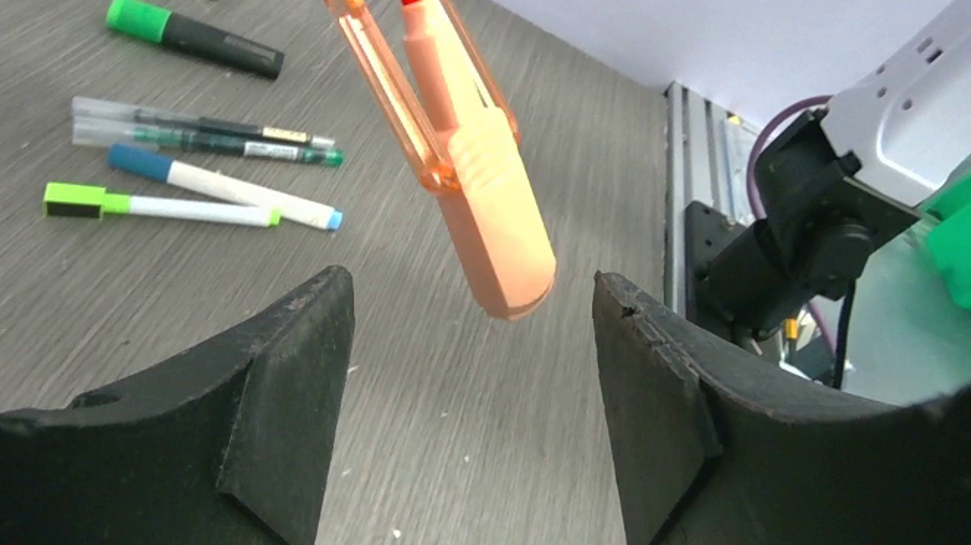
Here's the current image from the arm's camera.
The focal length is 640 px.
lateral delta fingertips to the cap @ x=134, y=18 left: 21.1 cm
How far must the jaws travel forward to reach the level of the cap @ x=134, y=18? 25.4 cm
